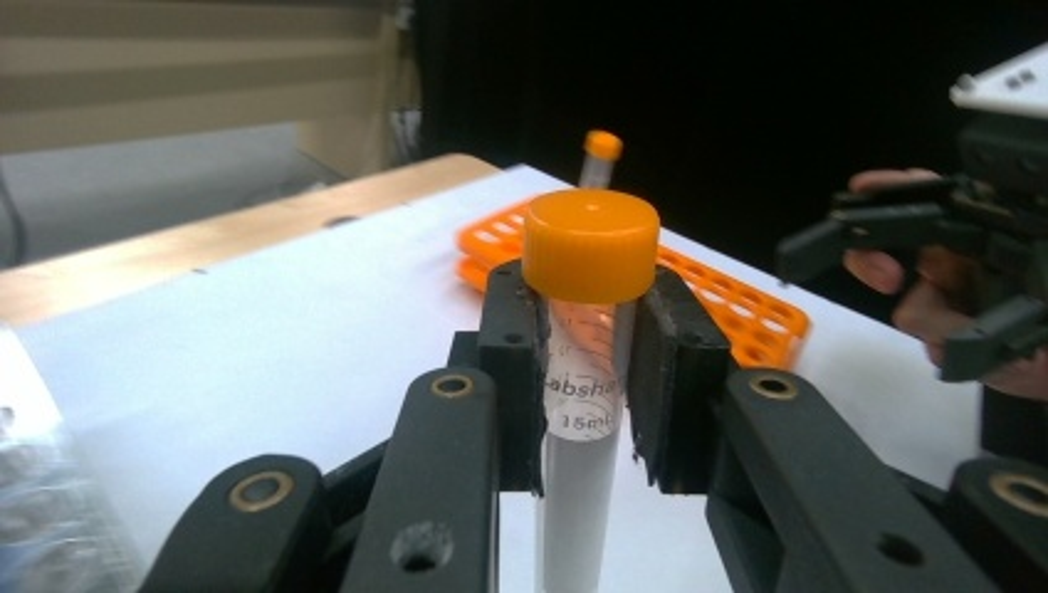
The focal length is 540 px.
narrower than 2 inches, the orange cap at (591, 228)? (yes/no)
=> yes
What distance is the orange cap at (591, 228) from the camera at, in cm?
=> I'd estimate 8.7 centimetres.
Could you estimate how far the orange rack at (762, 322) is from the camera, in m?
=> It's about 0.373 metres away.
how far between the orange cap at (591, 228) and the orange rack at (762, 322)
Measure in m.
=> Around 0.327 metres, point to point.
